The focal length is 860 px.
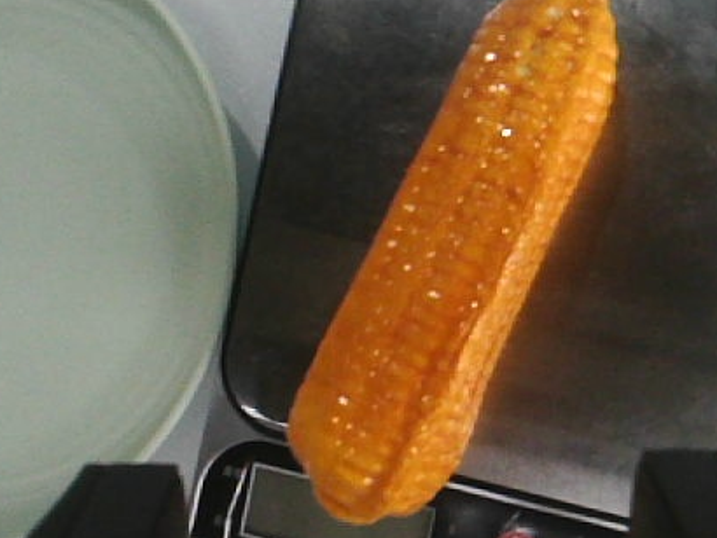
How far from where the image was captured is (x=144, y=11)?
26.8 centimetres

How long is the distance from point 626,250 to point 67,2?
0.196 m

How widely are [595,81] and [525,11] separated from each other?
0.88 inches

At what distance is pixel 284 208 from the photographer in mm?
238

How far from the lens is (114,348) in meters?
0.280

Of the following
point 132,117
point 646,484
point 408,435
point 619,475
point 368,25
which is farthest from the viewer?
point 132,117

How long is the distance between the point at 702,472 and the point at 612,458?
0.383 ft

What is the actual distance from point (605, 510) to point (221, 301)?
0.118 m

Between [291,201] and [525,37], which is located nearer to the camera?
[525,37]

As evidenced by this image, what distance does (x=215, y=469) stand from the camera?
25.2cm

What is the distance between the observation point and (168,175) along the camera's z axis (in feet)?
0.915

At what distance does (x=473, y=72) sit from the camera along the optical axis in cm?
19.4

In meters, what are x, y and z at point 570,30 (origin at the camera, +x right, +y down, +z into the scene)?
(0.047, -0.052, 0.189)

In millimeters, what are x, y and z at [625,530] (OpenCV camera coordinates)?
(70, 69, 224)

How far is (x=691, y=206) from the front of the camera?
21.3 centimetres

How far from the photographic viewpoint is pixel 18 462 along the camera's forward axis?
0.281 meters

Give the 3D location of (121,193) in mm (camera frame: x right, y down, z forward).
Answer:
(-77, -25, 284)

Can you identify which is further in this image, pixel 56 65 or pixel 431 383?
pixel 56 65

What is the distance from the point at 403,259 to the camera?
0.191m

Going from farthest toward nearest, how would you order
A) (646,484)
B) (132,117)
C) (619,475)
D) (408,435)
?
(132,117) > (619,475) > (408,435) > (646,484)

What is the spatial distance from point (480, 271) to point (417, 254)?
0.048 ft

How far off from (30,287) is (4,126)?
0.055m

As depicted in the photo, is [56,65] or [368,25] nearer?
[368,25]
